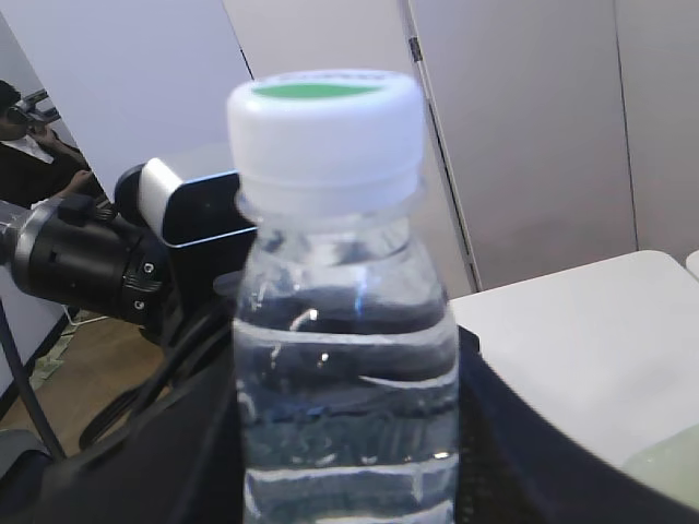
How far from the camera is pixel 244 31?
1.103 m

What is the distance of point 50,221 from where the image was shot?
337 millimetres

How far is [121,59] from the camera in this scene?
112.5 cm

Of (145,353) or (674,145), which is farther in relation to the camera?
(145,353)

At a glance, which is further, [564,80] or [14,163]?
[14,163]

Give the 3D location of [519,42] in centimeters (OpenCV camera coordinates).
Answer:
(33.6, -40.1, 108.4)

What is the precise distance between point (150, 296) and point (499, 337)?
0.474 m

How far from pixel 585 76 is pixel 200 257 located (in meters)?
1.112

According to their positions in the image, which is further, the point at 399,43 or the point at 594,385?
the point at 399,43

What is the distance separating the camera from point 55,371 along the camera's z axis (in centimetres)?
261.4

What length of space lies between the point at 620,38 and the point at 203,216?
116.7 centimetres

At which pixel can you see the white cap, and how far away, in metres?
(326, 124), 0.079 metres

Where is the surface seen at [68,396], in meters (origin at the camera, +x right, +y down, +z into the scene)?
(-1.235, 0.677, 2.355)

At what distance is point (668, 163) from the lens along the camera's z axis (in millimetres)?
1173

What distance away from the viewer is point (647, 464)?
1.422ft

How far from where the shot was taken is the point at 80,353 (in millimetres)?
2687

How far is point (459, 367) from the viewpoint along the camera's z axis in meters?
0.100

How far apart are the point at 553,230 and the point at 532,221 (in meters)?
0.065
